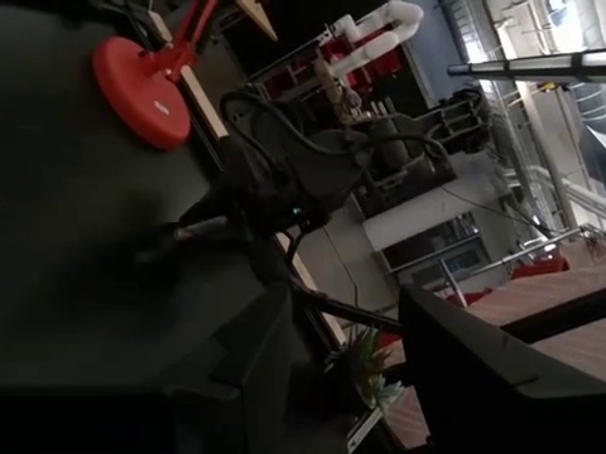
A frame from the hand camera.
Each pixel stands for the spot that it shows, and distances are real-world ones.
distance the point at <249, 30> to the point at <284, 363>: 4.03 meters
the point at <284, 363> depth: 0.09 meters
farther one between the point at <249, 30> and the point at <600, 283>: The point at <249, 30>
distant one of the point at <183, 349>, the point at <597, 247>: The point at <597, 247>
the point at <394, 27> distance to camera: 2.42 meters
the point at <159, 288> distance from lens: 0.41 meters
